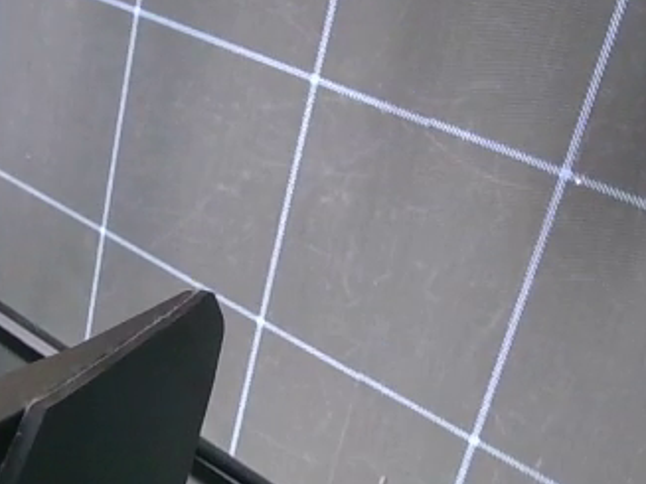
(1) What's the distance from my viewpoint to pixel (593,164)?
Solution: Around 9.6 inches
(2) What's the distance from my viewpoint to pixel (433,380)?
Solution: Around 11.7 inches
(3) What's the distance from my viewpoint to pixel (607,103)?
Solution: Around 9.4 inches
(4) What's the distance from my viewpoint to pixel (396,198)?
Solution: Around 11.6 inches
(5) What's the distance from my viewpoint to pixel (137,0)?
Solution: Around 14.2 inches
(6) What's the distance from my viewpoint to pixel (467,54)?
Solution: Around 10.5 inches
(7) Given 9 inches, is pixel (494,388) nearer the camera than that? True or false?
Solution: False
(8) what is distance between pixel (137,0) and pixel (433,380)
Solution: Around 8.5 inches
